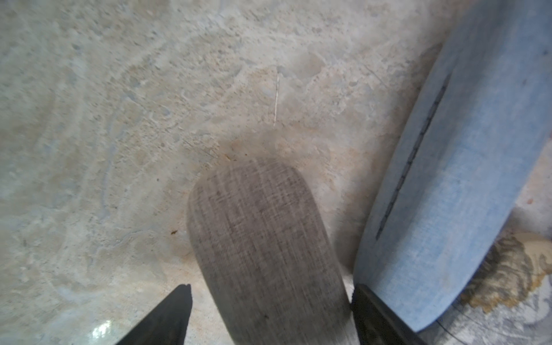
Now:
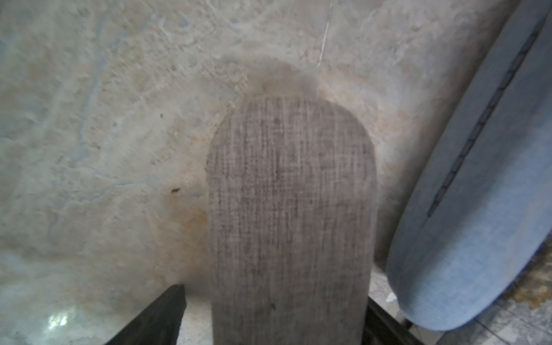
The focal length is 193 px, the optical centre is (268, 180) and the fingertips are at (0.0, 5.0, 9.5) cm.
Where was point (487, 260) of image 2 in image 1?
[420, 277]
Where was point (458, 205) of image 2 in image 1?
[393, 232]
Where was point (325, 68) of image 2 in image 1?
[280, 126]
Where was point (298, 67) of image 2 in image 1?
[257, 130]
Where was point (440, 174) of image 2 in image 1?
[384, 203]
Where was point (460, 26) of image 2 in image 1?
[394, 75]
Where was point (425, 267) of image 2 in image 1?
[373, 284]
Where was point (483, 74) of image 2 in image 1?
[413, 116]
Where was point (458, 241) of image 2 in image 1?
[394, 262]
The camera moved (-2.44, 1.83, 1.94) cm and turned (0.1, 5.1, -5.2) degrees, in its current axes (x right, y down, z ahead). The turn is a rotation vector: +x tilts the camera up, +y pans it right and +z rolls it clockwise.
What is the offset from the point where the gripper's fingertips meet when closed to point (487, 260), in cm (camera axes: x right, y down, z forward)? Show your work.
Match in image 1: (420, 277)
Lens distortion: small
Corrected for the turn = (420, 277) rotated by (-0.1, -5.1, 5.2) degrees = (385, 283)
Parallax in x = 385 - 487 = -102 px
Pixels from centre = 385 - 268 = 117 px
Depth = (focal length * move right - pixels from centre * move ahead) / parallax = (193 * (-2.44) - 117 * 1.94) / (-102) = (-470.92 - 226.98) / (-102) = -697.9 / (-102) = 6.8 cm
Right of the camera: about 7.8 cm
Down from the camera: about 2.6 cm
Offset = (right, down, depth) - fingertips = (7.8, 2.6, 6.8) - (0.0, 5.0, 9.5) = (7.8, -2.4, -2.7) cm
Between the fingers? no
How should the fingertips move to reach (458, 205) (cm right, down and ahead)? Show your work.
Match in image 1: (393, 232)
Lens distortion: small
Corrected for the turn = (393, 232) rotated by (-0.1, -5.1, 5.2) degrees = (365, 240)
Parallax in x = 365 - 458 = -93 px
Pixels from centre = 365 - 268 = 97 px
Depth = (focal length * move right - pixels from centre * move ahead) / parallax = (193 * (-2.44) - 97 * 1.94) / (-93) = (-470.92 - 188.18) / (-93) = -659.1 / (-93) = 7.1 cm
Right of the camera = (x - centre x) * depth / focal length = (458 - 268) * 7.1 / 193 = 7.0 cm
Down from the camera = (y - centre y) * depth / focal length = (205 - 180) * 7.1 / 193 = 0.9 cm
Offset = (right, down, depth) - fingertips = (7.0, 0.9, 7.1) - (0.0, 5.0, 9.5) = (7.0, -4.1, -2.4) cm
Between the fingers? no
